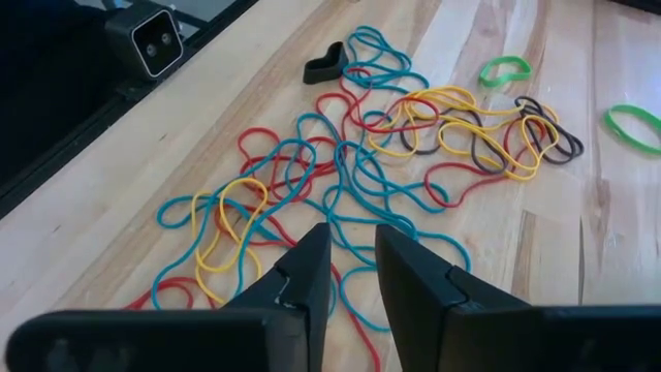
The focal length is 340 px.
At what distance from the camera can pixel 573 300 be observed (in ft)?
0.719

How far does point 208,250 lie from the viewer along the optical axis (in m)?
0.214

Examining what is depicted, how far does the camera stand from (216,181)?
0.244 m

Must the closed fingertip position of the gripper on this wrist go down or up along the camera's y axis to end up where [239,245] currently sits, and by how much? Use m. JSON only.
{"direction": "down", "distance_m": 0.021}

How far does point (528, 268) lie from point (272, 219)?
7.02 inches

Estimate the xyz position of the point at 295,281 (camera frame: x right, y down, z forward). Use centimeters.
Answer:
(-0.7, 1.9, 6.7)

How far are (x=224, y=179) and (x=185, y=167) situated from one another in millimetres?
31

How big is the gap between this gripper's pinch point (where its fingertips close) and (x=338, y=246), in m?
0.118

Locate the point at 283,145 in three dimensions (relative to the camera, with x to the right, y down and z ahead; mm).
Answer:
(-35, -30, 262)

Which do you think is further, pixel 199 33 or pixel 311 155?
pixel 199 33

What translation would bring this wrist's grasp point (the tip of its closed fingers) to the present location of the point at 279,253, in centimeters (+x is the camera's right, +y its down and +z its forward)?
(-4.2, 2.6, 10.8)

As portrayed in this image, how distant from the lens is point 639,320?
0.116 ft

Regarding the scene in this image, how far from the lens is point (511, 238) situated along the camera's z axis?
0.789 ft

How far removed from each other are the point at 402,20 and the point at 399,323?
1.236 ft

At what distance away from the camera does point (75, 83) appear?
474 mm

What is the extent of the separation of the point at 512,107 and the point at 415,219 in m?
0.166

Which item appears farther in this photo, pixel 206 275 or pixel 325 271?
pixel 206 275

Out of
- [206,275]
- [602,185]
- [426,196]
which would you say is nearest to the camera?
[206,275]

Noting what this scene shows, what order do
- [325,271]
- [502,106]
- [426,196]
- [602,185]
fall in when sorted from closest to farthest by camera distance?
[325,271] → [426,196] → [602,185] → [502,106]

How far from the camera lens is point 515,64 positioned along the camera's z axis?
356mm

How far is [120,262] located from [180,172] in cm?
7.2

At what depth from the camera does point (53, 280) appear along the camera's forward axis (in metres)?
0.196

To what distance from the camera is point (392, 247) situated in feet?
0.289

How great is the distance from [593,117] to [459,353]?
364 mm

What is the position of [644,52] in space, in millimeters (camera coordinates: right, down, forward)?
(371, -155, 393)

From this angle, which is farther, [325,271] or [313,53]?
[313,53]

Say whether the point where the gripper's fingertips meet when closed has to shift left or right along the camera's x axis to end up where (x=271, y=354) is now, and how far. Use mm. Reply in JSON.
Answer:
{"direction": "left", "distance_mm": 16}
